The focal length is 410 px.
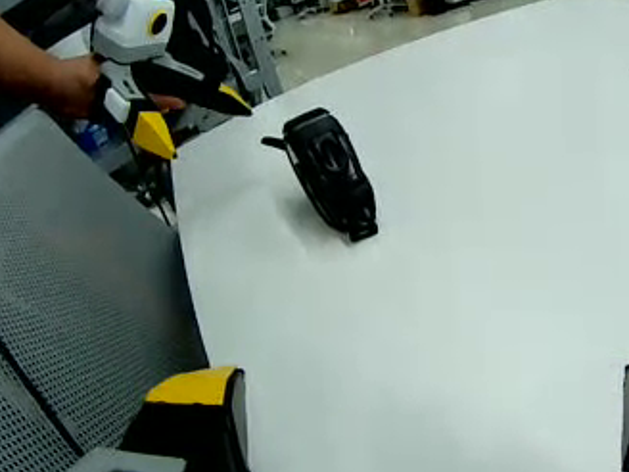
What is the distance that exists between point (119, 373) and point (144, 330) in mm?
56

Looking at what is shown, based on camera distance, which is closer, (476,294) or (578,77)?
(476,294)

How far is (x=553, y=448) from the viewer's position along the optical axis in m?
0.148

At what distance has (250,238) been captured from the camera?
1.218 feet

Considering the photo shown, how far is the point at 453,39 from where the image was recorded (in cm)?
66.2

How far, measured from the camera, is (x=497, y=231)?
0.874 feet

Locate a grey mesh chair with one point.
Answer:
[69, 273]

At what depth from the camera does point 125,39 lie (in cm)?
32.7

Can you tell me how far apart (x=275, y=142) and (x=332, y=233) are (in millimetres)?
222

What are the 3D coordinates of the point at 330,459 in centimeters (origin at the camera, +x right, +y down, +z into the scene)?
(0.1, 11.7, 19.2)

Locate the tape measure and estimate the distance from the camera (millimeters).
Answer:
[330,169], 307 millimeters

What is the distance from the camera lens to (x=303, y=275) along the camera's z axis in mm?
309

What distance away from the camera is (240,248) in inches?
14.43

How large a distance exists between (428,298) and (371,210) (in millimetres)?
97

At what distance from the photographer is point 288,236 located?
0.352 m

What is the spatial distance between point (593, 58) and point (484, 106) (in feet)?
0.719

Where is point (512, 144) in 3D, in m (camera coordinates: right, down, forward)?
(0.184, -0.085, 0.340)

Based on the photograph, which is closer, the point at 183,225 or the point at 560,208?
the point at 560,208

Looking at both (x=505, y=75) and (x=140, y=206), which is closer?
(x=140, y=206)
